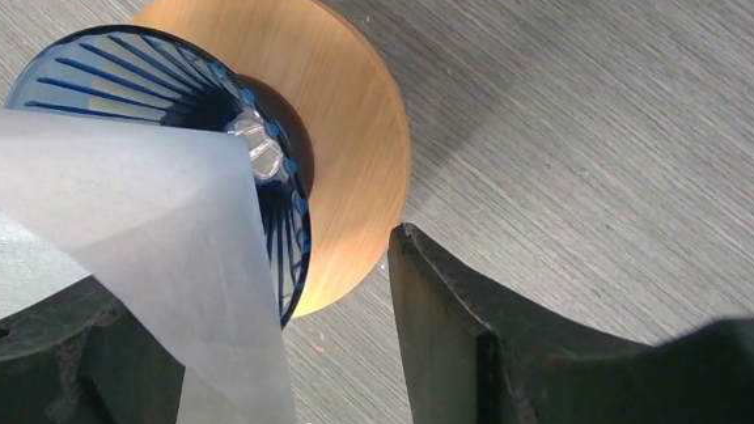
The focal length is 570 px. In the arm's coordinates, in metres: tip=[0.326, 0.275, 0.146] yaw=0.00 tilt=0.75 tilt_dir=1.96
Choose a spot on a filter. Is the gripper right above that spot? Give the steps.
Filter: pixel (138, 211)
Spot straight below the gripper: (293, 232)
Error right in the image ≈ -0.009 m
Error up in the image ≈ 0.019 m
Image right, in the arm's axes = (cos(yaw), sin(yaw)) = (cos(0.00), sin(0.00)) = (1.000, 0.000)
Image up, in the arm's axes = (-sin(yaw), cos(yaw)) = (0.000, 1.000)
Move = error right * image right + error up * image up = -0.009 * (1.000, 0.000) + 0.019 * (0.000, 1.000) = (-0.009, 0.019) m
New position = tip + move = (0.326, 0.275) + (-0.009, 0.019) = (0.317, 0.294) m
Distance to move = sqrt((-0.009)^2 + 0.019^2) = 0.021 m
Lined up (within 0.02 m)? 0.021 >= 0.02, so no
